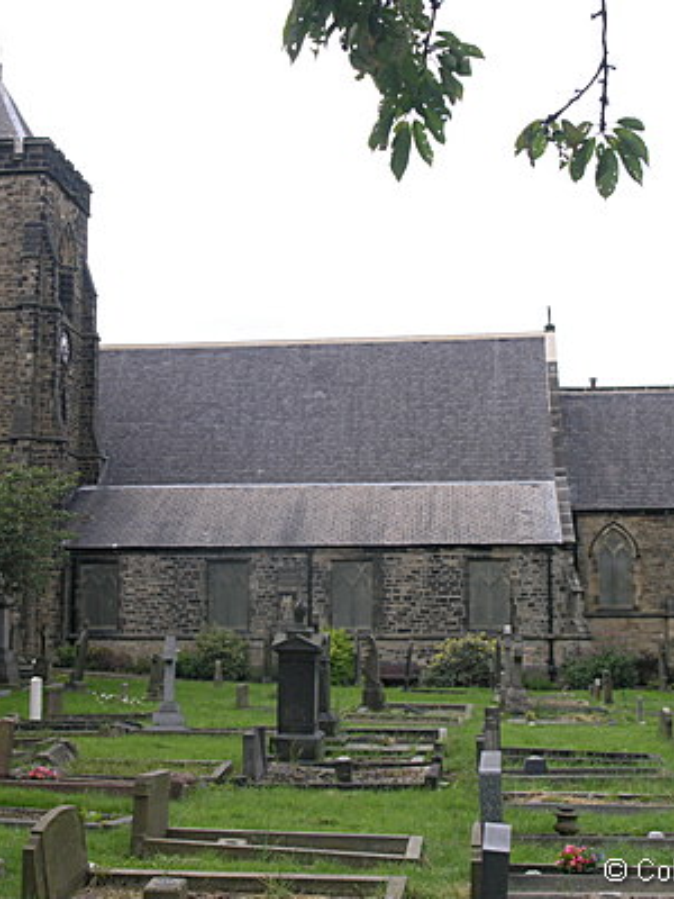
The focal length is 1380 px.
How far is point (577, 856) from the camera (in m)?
10.102
